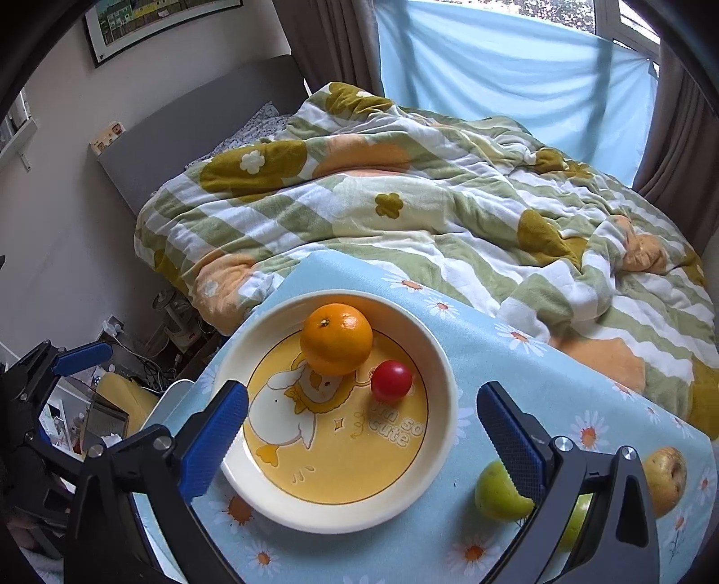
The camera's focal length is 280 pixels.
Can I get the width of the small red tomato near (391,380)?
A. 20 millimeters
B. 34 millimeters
B.
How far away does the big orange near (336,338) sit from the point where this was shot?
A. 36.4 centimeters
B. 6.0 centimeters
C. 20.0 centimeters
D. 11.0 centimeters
C.
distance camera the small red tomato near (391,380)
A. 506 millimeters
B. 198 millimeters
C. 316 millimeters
B.
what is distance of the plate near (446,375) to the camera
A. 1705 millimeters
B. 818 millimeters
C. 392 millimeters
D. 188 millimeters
D.
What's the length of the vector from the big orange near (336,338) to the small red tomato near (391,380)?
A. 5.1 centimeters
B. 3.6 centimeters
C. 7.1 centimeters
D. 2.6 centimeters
A.
